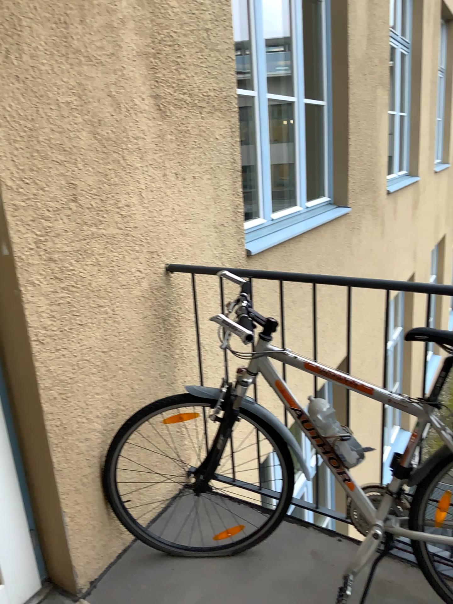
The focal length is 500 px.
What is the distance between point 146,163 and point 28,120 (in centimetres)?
54

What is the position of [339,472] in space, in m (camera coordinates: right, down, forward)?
(0.39, 0.60, 1.71)

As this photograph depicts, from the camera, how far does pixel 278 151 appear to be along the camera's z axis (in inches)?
132

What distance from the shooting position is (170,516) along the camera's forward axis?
6.86ft

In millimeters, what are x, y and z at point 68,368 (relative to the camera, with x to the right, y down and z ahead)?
(-514, 238, 1641)

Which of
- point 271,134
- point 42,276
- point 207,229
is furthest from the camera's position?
point 271,134

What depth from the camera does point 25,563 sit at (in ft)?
5.72

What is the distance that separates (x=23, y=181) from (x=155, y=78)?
29.9 inches

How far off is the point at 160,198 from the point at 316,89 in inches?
100

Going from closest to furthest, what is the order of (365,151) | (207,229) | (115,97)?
(115,97), (207,229), (365,151)

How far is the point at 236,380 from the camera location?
175 cm

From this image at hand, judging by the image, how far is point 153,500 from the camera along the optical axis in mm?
2119

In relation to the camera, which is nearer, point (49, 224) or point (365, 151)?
point (49, 224)

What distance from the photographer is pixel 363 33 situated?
14.0 ft

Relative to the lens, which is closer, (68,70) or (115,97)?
(68,70)

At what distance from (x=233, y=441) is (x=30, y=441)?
56.2 inches

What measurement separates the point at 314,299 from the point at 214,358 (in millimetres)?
605

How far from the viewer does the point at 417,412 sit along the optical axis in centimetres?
155

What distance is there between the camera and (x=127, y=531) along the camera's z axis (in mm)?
1917

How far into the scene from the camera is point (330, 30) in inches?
154

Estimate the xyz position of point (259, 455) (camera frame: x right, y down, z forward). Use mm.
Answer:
(204, 956, 2998)

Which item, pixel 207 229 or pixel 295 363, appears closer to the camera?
pixel 295 363

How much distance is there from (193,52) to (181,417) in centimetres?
150
